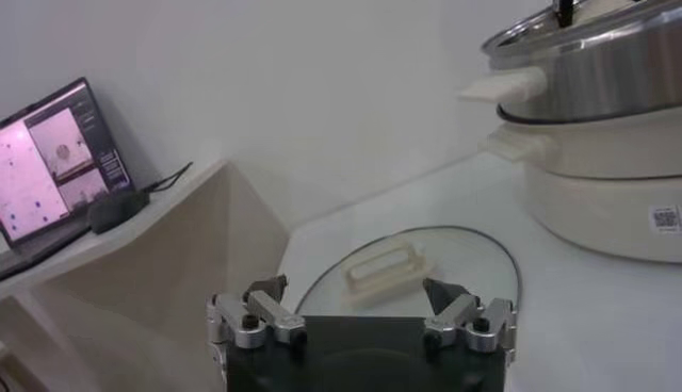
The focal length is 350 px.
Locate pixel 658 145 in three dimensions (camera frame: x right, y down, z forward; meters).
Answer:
(0.230, -0.038, 0.253)

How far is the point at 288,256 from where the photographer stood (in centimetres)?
66.1

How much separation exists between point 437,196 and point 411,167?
124 mm

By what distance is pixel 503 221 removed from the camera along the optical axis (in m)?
0.465

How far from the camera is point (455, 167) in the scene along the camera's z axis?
67.8 centimetres

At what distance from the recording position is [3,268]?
528 mm

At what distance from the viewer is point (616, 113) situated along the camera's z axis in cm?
25.7

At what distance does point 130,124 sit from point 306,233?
0.436 meters

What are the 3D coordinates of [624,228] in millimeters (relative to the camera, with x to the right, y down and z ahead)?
(245, 27, 301)

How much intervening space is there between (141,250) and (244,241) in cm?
25.7

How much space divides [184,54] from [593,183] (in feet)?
2.268

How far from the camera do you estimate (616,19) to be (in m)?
0.230

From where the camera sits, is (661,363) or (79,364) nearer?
(661,363)

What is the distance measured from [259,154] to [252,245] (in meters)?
0.217

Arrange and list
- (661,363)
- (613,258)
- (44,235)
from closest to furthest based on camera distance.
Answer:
(661,363)
(613,258)
(44,235)

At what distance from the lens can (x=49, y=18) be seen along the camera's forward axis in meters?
0.667

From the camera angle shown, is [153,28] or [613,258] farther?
[153,28]

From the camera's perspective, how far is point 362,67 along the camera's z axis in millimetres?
653

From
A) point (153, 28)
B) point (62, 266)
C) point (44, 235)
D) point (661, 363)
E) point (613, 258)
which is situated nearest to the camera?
point (661, 363)

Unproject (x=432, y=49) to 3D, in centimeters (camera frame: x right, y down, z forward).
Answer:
(16.2, -26.7, 63.1)

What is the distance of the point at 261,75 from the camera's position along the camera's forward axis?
0.673 m

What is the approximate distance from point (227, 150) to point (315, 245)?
0.281 meters

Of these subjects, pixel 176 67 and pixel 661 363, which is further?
pixel 176 67
